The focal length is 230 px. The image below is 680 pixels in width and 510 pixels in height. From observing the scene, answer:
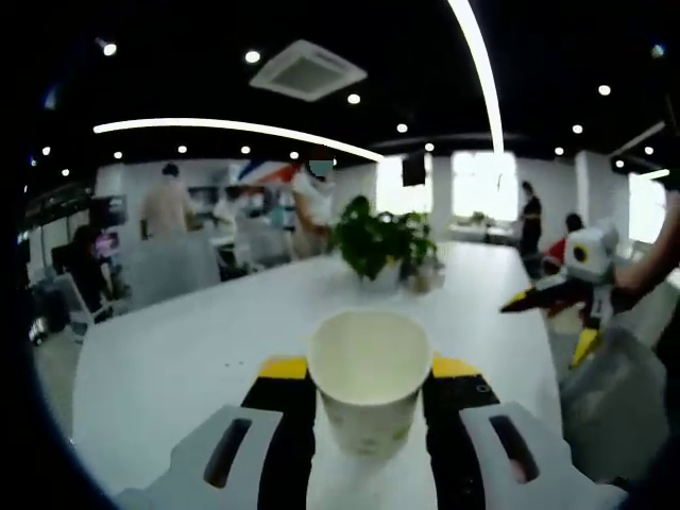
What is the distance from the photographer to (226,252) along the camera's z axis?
2.331 metres

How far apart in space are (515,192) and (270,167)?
5.966 m

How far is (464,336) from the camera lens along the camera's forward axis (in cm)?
49.2

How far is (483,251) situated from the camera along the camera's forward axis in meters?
1.496

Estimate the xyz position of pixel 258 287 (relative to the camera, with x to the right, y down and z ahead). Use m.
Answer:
(-0.432, 0.106, 0.857)

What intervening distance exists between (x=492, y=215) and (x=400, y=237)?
4.812 metres

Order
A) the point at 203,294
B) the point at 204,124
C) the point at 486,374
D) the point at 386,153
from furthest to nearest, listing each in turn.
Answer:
the point at 386,153
the point at 204,124
the point at 203,294
the point at 486,374

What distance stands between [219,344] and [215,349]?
2.1 cm

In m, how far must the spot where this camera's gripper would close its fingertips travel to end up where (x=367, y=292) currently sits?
0.683

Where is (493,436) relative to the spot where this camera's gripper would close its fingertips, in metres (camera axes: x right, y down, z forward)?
(0.040, 0.000, -0.082)

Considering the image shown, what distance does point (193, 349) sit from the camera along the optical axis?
407 millimetres

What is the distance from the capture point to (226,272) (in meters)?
2.377

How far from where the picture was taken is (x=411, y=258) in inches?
31.42

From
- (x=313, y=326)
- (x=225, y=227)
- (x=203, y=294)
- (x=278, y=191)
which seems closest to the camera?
(x=313, y=326)

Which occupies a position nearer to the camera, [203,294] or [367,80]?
[203,294]

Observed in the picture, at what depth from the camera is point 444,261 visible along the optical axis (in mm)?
1217

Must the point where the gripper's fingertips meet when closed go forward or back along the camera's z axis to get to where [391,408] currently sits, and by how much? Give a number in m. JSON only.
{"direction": "back", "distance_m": 0.047}

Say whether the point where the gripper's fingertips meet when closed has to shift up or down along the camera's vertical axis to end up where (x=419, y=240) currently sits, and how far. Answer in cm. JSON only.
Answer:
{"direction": "up", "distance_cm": 12.2}

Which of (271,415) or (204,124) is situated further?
(204,124)

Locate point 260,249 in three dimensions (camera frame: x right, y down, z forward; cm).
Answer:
(-121.9, -14.7, 248.6)

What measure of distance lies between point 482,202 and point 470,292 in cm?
473.0

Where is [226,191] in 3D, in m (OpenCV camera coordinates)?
(-3.062, -1.558, 4.219)

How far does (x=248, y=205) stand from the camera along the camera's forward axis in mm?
4648

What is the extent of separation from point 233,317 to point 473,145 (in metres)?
5.673

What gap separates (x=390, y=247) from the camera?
0.736 metres

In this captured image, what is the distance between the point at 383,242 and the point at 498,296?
458mm

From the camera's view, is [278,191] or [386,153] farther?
[386,153]
